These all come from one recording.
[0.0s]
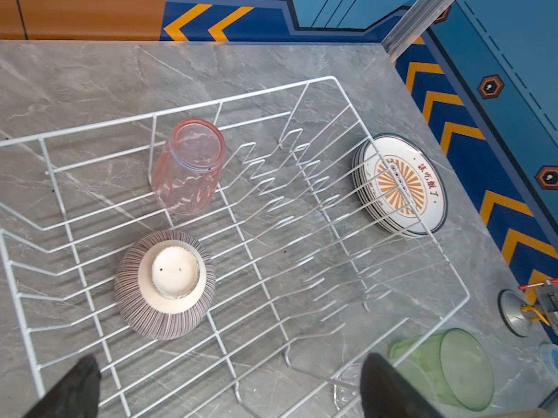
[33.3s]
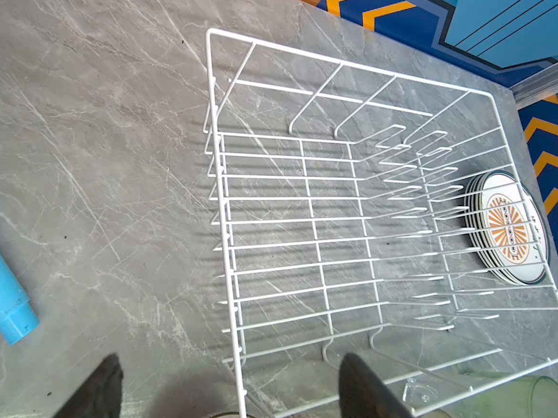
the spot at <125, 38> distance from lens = 35.2 centimeters
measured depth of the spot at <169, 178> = 34.6 centimeters
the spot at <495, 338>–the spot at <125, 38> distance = 67.9 centimeters
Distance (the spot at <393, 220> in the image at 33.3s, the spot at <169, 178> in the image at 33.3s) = 34.0 centimeters
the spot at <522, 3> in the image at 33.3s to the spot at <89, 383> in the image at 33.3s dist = 82.0 centimeters
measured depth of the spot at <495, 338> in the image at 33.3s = 57.8 centimeters
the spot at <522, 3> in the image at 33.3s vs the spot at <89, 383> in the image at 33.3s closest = the spot at <89, 383> in the image at 33.3s
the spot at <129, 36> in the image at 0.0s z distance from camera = 49.7 centimeters
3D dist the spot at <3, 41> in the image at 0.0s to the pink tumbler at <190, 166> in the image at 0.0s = 33.9 centimeters
